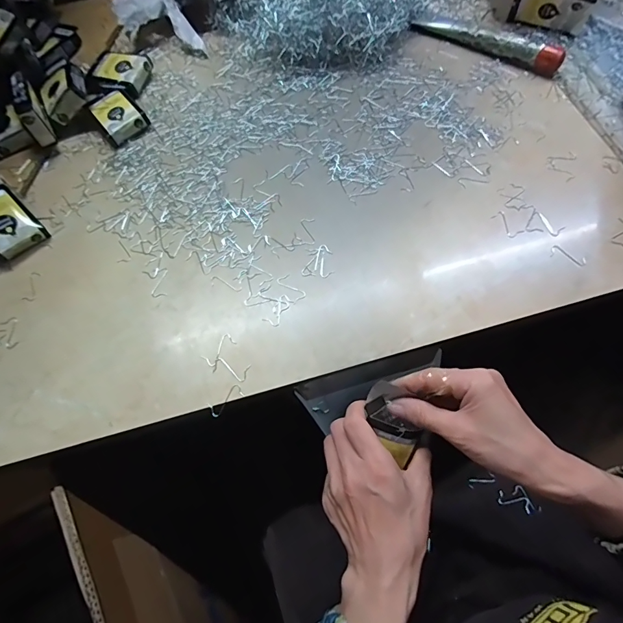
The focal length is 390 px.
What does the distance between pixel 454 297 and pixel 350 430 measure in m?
0.176

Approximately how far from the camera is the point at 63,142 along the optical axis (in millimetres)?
510

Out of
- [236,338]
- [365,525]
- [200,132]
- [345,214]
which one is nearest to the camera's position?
[365,525]

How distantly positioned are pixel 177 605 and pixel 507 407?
444 millimetres

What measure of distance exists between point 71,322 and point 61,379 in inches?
2.36

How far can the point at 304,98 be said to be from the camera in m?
0.520

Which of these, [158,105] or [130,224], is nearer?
[130,224]

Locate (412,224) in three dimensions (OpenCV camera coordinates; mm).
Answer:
(111, -96, 433)

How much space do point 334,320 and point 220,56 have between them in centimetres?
43.9

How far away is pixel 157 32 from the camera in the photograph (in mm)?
593

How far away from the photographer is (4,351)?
39.7 centimetres

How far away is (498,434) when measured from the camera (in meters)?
0.286

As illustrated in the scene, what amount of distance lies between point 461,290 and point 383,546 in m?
0.244

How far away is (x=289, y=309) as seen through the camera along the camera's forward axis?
15.74 inches

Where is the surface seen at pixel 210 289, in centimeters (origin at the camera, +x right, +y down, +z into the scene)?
(-10.7, -2.3, 41.6)

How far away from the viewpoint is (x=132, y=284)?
16.61 inches

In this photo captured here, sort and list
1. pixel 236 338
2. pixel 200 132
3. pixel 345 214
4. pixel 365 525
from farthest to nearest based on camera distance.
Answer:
pixel 200 132
pixel 345 214
pixel 236 338
pixel 365 525

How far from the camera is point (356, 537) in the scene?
30.4cm

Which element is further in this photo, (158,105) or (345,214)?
(158,105)

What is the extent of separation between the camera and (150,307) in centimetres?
40.9

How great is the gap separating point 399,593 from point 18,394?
15.03 inches

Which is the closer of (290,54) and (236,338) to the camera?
(236,338)

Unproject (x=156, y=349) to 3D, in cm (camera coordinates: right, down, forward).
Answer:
(-15.3, 3.8, 38.8)
